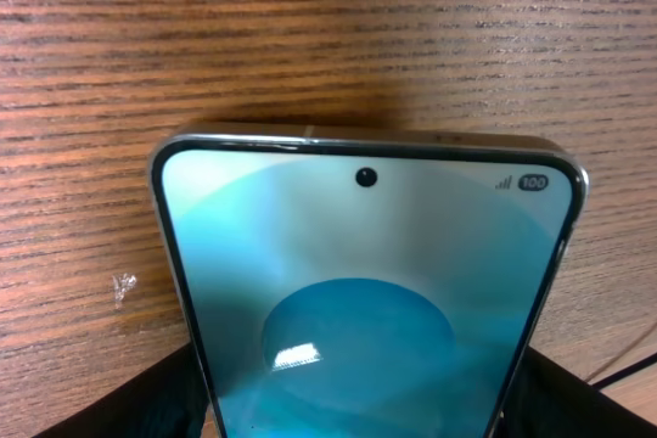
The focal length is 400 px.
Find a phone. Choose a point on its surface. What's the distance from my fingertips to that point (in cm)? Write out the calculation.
Where the fingertips would meet: pixel (355, 359), depth: about 9.5 cm
Phone: pixel (365, 241), depth: about 6.5 cm
Ahead = object depth - fingertip depth = 6.5 - 9.5 = -3.0 cm
Right of the fingertips: about 0.2 cm
Down from the fingertips: about -3.0 cm
Distance = sqrt(ahead^2 + right^2 + down^2) = sqrt((-3.0)^2 + 0.2^2 + (-3.0)^2) = 4.2 cm
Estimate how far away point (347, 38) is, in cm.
6.8
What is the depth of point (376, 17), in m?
0.068
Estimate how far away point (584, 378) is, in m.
0.187
